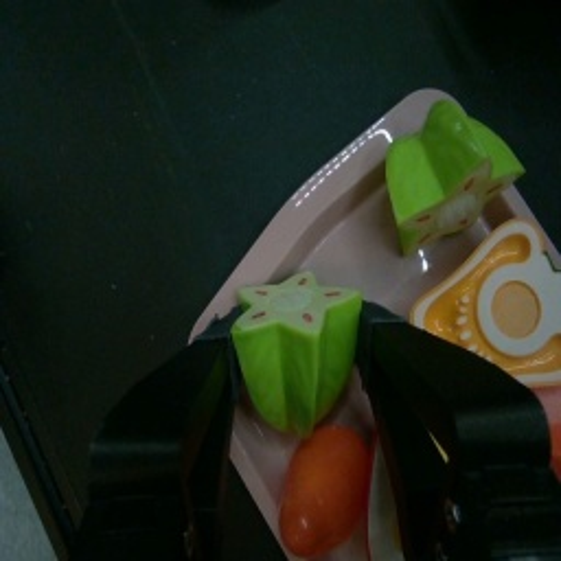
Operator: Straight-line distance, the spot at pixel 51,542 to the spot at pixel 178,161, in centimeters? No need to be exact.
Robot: approximately 14 centimeters
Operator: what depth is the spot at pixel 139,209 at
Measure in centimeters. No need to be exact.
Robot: approximately 16 centimeters
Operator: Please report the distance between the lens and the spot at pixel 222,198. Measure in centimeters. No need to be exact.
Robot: approximately 16 centimeters
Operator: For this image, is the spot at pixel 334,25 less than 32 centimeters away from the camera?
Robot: yes
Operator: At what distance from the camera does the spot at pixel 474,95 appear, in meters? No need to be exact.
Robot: approximately 0.16 meters
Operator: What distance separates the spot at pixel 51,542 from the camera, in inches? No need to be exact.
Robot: approximately 6 inches
